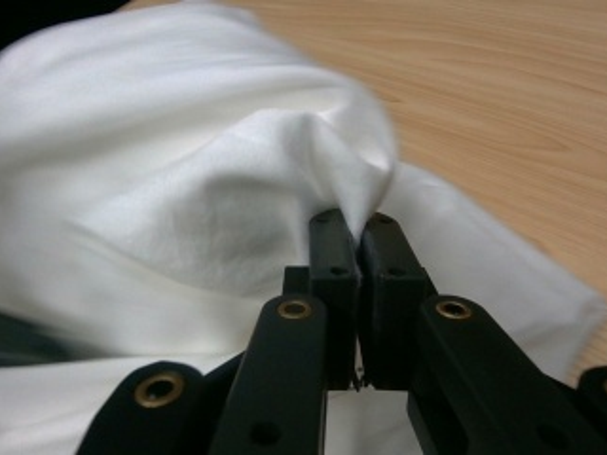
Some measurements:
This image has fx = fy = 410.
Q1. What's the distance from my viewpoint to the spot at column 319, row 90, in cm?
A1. 14.8 cm.

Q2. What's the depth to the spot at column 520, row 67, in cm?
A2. 25.1 cm.

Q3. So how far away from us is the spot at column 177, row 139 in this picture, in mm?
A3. The depth is 151 mm.

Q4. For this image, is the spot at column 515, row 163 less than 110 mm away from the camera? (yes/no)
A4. no

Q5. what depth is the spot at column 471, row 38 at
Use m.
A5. The camera is 0.283 m from the spot at column 471, row 38.

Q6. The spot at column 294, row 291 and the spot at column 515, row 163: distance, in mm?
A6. Somewhere around 170 mm.

